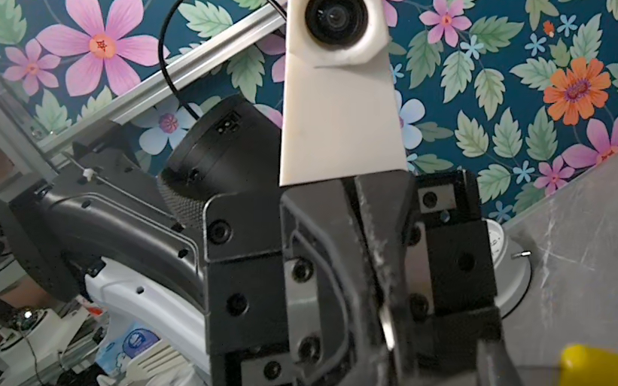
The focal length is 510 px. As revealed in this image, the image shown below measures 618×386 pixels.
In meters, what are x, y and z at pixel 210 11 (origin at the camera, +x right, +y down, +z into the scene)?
(-0.120, -0.215, 0.655)

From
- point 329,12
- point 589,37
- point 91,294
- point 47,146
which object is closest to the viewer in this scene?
point 329,12

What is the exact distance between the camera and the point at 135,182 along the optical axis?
0.43m

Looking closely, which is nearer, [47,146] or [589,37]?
[589,37]

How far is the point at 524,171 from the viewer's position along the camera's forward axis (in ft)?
2.38

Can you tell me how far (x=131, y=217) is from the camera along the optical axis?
1.282 feet

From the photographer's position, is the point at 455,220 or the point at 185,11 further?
the point at 185,11

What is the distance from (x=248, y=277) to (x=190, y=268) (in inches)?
7.00

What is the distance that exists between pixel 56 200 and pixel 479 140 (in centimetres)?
51.5

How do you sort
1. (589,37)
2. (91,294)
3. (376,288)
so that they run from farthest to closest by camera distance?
(589,37), (91,294), (376,288)

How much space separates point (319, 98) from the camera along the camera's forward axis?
0.19 m

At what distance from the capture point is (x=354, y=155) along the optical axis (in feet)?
0.63

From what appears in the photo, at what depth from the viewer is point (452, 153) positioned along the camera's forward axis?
0.72m

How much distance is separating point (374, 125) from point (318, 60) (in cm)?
3.1

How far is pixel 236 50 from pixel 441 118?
289 millimetres

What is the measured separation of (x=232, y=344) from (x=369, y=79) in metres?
0.10

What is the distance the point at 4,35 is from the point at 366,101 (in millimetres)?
639

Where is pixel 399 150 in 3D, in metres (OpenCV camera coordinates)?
(0.035, -0.015, 0.191)

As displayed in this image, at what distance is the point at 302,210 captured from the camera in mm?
165

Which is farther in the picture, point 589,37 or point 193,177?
point 589,37

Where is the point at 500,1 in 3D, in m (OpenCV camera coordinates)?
(0.258, -0.241, 0.625)

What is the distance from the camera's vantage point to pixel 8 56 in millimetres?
694

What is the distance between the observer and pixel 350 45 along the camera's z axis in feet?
0.60
